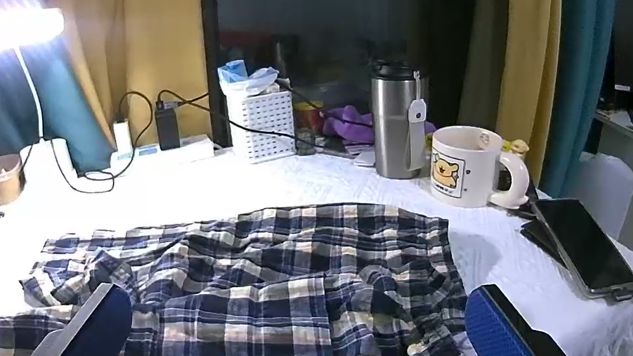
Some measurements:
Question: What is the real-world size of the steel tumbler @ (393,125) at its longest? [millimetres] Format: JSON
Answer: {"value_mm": 166}

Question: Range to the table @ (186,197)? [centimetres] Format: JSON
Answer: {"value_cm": 57.6}

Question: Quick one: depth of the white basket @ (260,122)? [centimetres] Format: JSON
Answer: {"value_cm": 65.0}

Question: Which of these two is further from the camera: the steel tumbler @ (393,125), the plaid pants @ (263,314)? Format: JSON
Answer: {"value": "steel tumbler"}

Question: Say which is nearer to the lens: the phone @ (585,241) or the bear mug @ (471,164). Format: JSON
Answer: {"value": "phone"}

